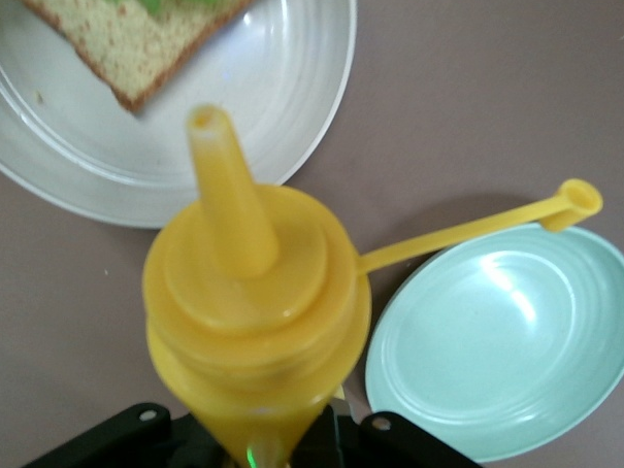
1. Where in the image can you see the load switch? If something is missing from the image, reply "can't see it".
can't see it
2. Along the viewing direction, how far away is the bread located at (x=135, y=54) in centimeters? Reply in plain English. If something is missing from the image, reply "can't see it".
Approximately 18.5 centimetres.
3. Straight-line distance, the point at (x=177, y=255) to the point at (x=142, y=176) in centimeters? Reply in plain English.
Straight line: 15.4 centimetres.
4. Estimate depth: the yellow squeeze bottle located at (x=256, y=316). Report lengths in centimeters. Reply in plain English. If something is missing from the image, reply "can't see it".
The camera is 8.2 centimetres from the yellow squeeze bottle located at (x=256, y=316).
